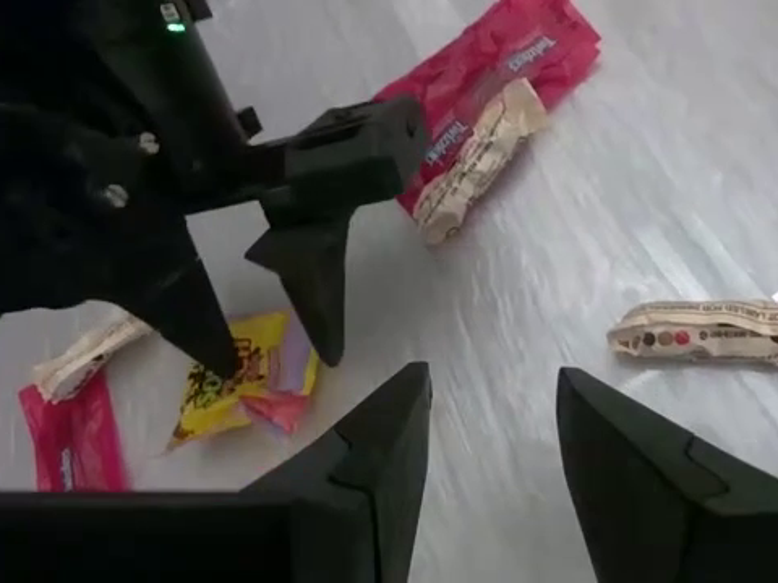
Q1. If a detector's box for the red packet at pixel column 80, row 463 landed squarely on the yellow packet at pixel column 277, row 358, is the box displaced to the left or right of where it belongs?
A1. right

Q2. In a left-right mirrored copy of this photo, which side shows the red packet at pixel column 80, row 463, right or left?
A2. right

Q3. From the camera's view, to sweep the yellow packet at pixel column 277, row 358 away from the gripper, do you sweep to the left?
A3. yes

